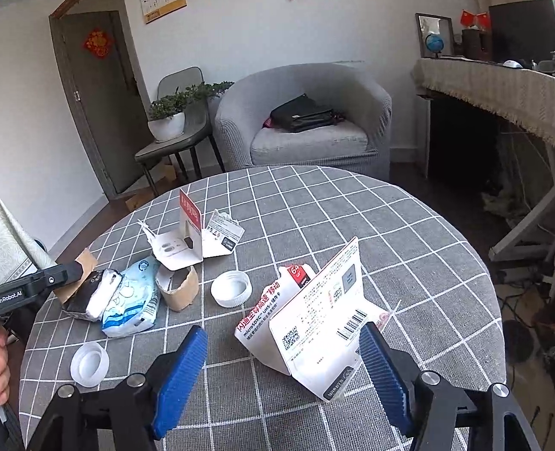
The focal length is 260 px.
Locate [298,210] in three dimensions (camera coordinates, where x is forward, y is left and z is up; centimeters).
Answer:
(28.2, -2.2, 1.6)

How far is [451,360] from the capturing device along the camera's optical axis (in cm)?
11.5

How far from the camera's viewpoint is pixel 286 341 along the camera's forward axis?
118 millimetres

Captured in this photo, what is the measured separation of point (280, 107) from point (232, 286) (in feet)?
4.364

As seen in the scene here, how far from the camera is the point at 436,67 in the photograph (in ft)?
3.162

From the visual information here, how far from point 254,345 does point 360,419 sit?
7.7 centimetres

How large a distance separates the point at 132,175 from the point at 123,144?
1.146 ft

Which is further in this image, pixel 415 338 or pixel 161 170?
pixel 161 170

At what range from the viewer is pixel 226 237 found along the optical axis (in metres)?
0.252

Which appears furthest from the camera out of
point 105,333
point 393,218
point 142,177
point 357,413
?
point 142,177

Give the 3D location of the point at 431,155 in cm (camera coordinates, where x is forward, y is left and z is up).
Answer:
(124.1, -84.5, 41.2)

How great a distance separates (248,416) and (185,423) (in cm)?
4.1

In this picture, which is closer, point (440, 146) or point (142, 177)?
point (440, 146)

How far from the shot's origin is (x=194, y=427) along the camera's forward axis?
11.4 centimetres

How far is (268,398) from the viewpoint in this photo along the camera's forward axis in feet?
0.412

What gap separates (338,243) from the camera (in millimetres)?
226

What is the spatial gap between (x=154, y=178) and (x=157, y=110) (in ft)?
4.031

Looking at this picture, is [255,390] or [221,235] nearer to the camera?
[255,390]

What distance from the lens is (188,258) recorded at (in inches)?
8.61

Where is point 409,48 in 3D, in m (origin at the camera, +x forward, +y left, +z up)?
(1.142, -0.752, 1.075)

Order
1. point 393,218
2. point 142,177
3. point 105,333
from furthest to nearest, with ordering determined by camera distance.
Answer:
point 142,177 → point 393,218 → point 105,333

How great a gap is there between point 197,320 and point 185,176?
176.9 cm

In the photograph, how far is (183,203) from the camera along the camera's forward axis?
247 millimetres
